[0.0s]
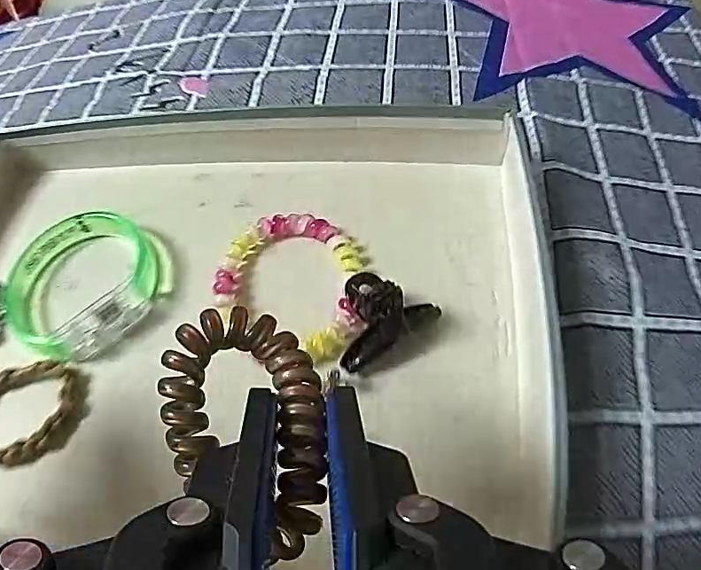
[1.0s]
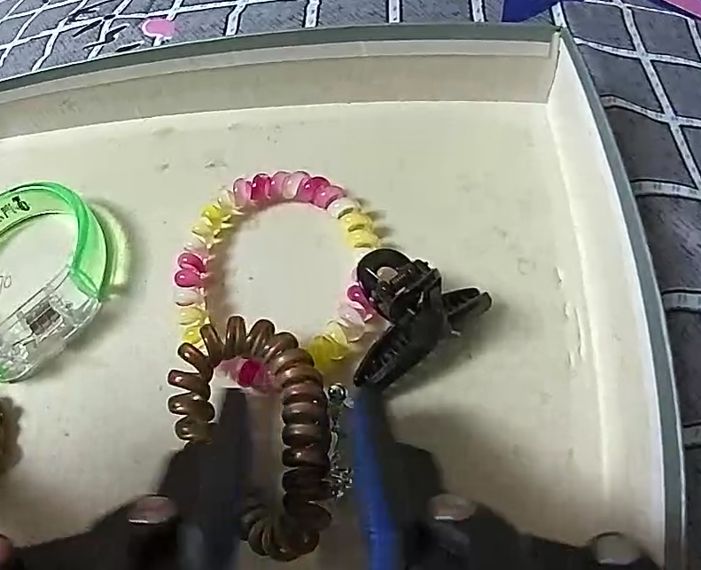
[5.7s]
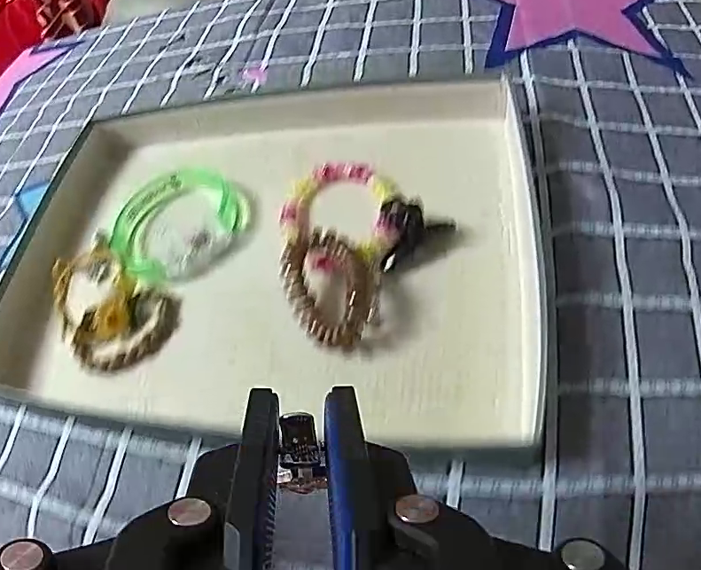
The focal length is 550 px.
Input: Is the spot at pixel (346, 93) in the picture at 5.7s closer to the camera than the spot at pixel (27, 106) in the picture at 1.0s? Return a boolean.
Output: false
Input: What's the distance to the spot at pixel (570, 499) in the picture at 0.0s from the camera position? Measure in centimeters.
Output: 17.3
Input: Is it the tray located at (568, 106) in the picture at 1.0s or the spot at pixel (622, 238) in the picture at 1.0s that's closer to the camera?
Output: spot at pixel (622, 238) in the picture at 1.0s
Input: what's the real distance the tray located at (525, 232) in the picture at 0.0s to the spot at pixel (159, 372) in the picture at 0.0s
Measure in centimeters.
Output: 15.9
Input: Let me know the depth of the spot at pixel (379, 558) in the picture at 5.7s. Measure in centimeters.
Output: 7.6
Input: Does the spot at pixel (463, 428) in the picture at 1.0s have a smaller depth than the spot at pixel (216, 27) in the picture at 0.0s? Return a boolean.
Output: true
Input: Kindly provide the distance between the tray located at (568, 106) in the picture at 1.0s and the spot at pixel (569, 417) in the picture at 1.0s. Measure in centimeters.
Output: 10.2
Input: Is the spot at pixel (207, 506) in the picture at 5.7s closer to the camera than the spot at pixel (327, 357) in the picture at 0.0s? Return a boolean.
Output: true
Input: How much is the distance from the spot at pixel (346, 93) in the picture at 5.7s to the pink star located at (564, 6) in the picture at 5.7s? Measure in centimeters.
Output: 22.1
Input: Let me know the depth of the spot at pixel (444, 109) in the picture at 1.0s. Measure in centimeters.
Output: 19.4
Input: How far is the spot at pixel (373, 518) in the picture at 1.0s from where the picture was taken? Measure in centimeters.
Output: 8.2
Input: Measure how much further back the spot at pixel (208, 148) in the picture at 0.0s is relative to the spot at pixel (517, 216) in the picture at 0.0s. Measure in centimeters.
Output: 4.0
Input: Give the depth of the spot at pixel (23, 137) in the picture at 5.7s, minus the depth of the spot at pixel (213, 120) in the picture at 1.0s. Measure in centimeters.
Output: 22.8
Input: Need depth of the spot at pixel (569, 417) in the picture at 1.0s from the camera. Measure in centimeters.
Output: 13.8
